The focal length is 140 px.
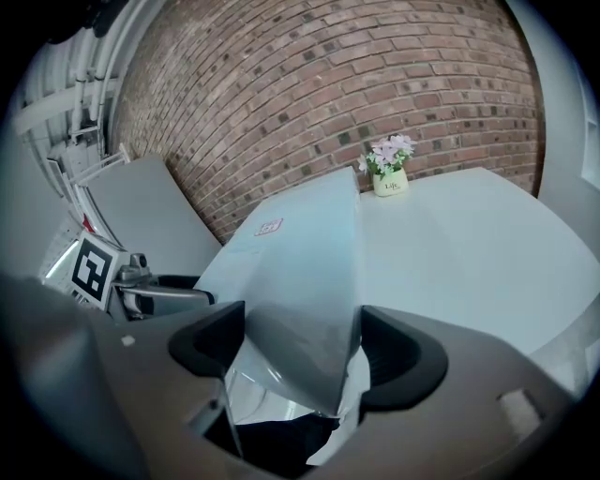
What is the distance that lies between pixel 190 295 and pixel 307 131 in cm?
59.5

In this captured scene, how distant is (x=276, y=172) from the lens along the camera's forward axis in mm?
600

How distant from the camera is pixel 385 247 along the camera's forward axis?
292 mm

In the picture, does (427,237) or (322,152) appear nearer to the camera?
(427,237)

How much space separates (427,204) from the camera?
12.68 inches

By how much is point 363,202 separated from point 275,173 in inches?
15.78

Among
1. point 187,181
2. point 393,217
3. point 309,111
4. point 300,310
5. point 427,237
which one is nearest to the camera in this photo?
point 300,310

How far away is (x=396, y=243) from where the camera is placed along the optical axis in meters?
0.287

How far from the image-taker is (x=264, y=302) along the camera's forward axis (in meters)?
0.094

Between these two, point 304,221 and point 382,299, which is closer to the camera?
point 304,221

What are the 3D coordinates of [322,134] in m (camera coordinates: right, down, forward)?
(0.075, -0.383, 0.464)

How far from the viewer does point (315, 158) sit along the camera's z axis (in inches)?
20.84

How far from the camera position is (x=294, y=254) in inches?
4.31

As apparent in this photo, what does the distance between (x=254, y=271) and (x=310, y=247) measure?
52mm

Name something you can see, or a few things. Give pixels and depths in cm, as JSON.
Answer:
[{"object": "flower pot", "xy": [388, 178], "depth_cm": 40.2}]

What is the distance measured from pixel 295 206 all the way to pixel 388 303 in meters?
0.215

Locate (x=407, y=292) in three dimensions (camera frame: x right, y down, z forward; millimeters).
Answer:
(176, 96, 198)

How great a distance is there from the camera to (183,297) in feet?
0.360
